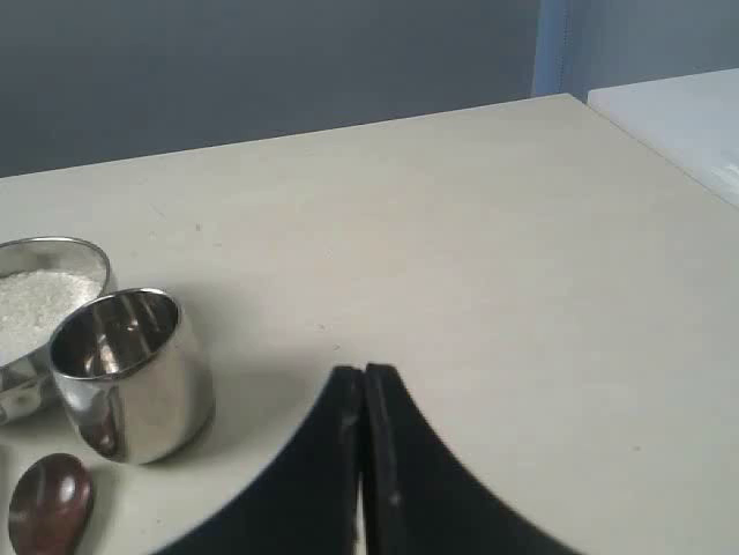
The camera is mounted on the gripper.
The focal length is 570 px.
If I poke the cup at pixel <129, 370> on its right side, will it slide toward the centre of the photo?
no
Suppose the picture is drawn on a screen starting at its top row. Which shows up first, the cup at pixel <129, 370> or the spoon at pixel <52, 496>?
the cup
